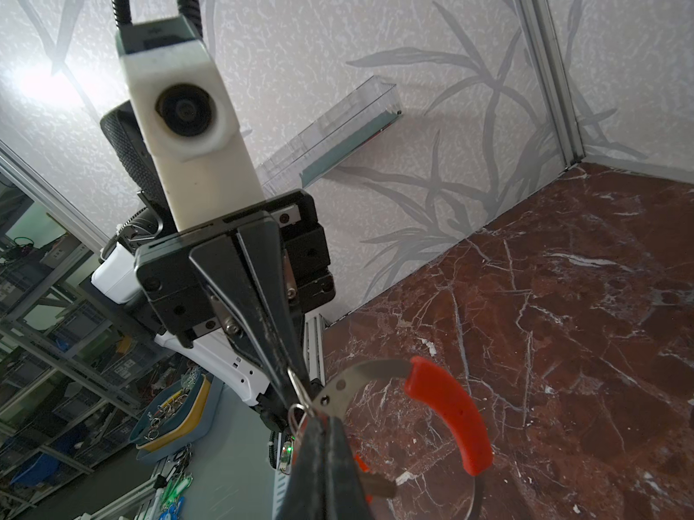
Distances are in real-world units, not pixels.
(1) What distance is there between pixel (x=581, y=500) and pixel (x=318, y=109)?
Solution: The distance is about 691 millimetres.
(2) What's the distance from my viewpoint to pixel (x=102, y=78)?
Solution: The camera is 543 millimetres from pixel (x=102, y=78).
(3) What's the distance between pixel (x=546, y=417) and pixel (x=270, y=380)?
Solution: About 426 millimetres.
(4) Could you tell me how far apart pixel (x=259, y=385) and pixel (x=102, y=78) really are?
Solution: The distance is about 638 millimetres.
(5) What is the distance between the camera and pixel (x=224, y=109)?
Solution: Close to 110 millimetres.
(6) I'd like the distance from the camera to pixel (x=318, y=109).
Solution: Somewhere near 633 millimetres.
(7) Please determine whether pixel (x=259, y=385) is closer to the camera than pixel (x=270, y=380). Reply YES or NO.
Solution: NO
